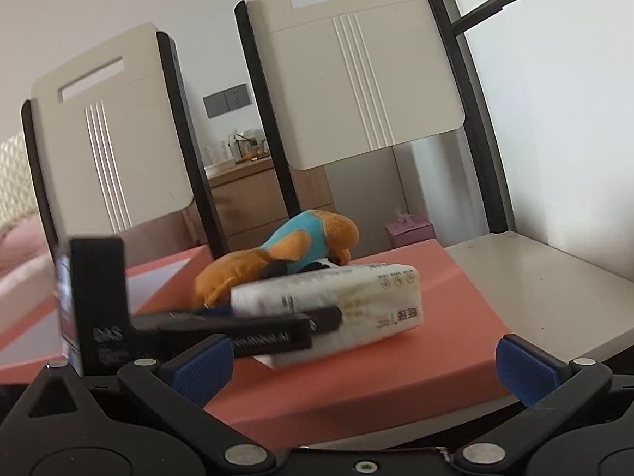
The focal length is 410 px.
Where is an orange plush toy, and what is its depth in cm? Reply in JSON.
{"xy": [315, 234], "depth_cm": 43.2}
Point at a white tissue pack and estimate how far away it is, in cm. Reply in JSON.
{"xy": [376, 299], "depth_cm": 29.8}
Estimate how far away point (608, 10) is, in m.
0.285
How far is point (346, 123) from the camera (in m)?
0.601
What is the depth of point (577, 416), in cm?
6.7
